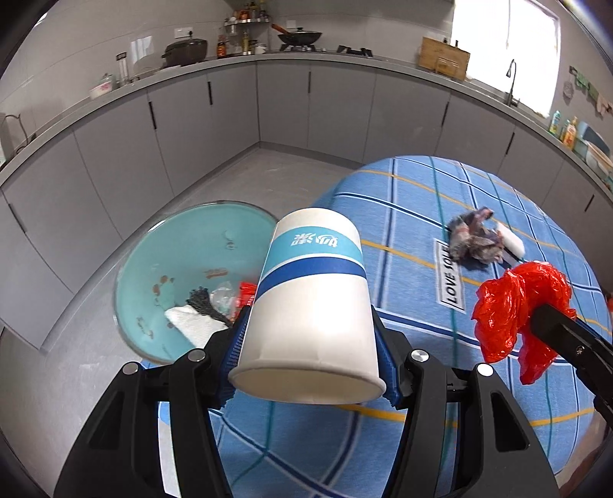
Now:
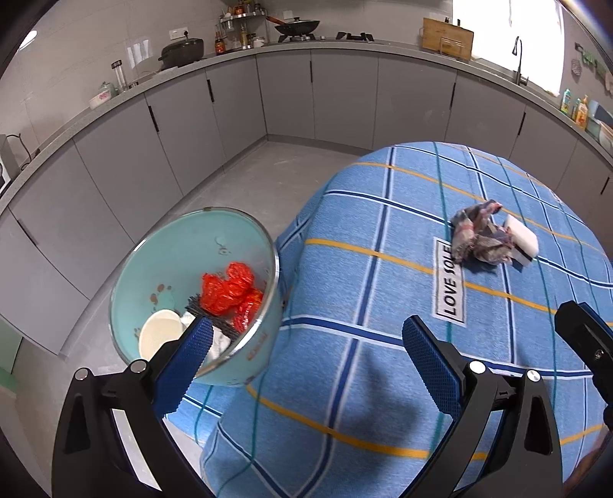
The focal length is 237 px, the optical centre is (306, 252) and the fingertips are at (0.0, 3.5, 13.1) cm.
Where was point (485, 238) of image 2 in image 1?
[480, 238]
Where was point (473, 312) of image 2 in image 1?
[470, 302]
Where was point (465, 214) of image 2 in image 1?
[461, 219]
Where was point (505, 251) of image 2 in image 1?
[497, 251]
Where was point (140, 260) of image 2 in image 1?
[145, 249]
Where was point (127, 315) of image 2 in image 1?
[131, 305]
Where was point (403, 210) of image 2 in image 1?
[406, 214]
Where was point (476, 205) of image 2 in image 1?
[470, 212]
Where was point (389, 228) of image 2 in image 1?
[395, 228]
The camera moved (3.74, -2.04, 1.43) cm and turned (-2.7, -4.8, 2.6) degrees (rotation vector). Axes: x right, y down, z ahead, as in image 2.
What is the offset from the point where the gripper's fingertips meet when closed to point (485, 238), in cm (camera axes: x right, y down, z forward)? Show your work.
Same point in image 1: (480, 238)
Lens distortion: too large to triangulate
Depth ≈ 17.5 cm
Right of the camera ≈ 16.7 cm
Down from the camera ≈ -1.4 cm
Offset = (right, down, depth) - fingertips = (16.7, -1.4, 17.5) - (0.0, 3.5, 13.1) = (16.7, -4.9, 4.4) cm
Between the fingers? no
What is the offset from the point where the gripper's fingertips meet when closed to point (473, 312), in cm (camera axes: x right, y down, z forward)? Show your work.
Same point in image 1: (470, 302)
Lens distortion: too large to triangulate
Depth ≈ 17.4 cm
Right of the camera ≈ 15.4 cm
Down from the camera ≈ 5.6 cm
Offset = (right, down, depth) - fingertips = (15.4, 5.6, 17.4) - (0.0, 3.5, 13.1) = (15.4, 2.1, 4.3) cm
Between the fingers? no
